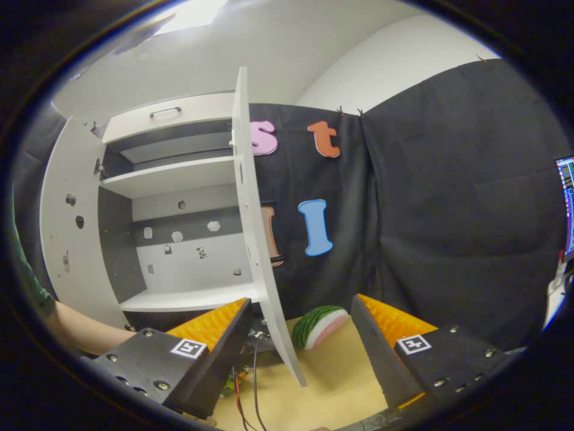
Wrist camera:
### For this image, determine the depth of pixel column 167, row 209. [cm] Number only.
67.7

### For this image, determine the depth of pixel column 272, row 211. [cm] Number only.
87.5

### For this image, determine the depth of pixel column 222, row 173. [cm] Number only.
62.1

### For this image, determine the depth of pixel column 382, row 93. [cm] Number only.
95.1

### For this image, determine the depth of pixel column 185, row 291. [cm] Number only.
61.4

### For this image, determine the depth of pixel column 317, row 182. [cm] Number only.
96.7

